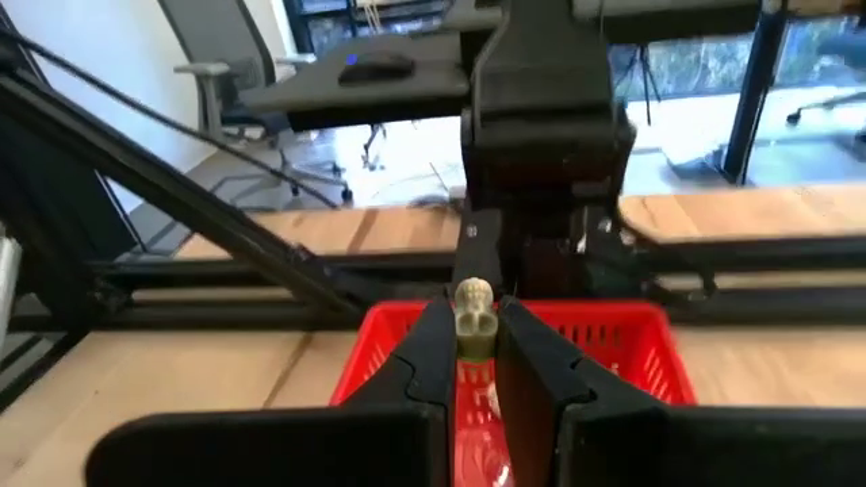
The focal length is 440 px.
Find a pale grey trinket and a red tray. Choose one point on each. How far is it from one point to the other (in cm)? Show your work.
Pale grey trinket: pixel (472, 310), depth: about 9.8 cm
Red tray: pixel (636, 355), depth: about 22.5 cm
Gap across the image: about 10.3 cm
Depth gap = 22.5 - 9.8 = 12.7 cm
Distance = sqrt(gap across the image^2 + depth gap^2) = sqrt(10.3^2 + 12.7^2) = 16.4 cm
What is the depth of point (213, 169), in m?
2.975
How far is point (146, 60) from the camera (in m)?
2.624
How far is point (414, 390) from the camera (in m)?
0.063
